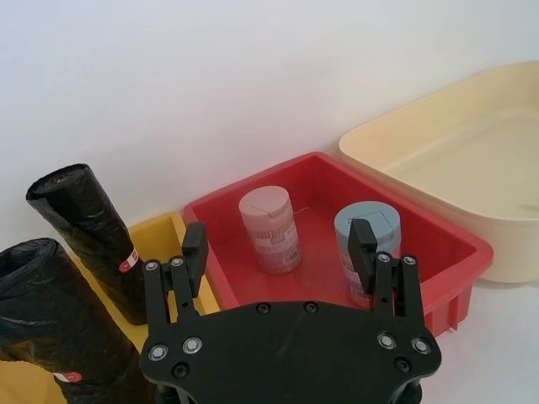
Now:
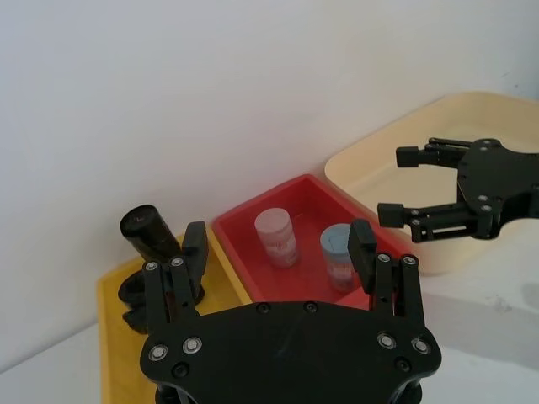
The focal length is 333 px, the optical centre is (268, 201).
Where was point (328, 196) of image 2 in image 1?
[345, 174]
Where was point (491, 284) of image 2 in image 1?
out of view
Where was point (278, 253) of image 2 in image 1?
[272, 249]
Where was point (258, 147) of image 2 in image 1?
[250, 106]
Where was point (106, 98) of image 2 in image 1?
out of view
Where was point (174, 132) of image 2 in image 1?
[127, 66]
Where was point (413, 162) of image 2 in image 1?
moved
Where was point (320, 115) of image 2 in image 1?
[333, 73]
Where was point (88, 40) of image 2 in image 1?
out of view
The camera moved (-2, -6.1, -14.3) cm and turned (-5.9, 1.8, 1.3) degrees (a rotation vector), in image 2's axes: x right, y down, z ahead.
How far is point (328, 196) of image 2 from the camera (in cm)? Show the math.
Match in image 1: (345, 174)
Lens distortion: small
Without the rotation = (345, 174) rotated by (5.9, -1.8, -1.3) degrees = (334, 138)
Parallax in y = 138 − 196 = -58 px
Pixels from centre = 138 − 201 = -63 px
Depth = (focal length × move down − pixels from centre × move ahead) ÷ parallax = (333 × (-6.1) − (-63) × (-14.3)) ÷ (-58) = (-2031.3 − 900.9) ÷ (-58) = -2932.2 ÷ (-58) = 50.6 cm
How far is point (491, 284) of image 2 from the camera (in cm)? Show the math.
Match in image 1: out of view, so can't triangulate
Depth ≈ 39.9 cm
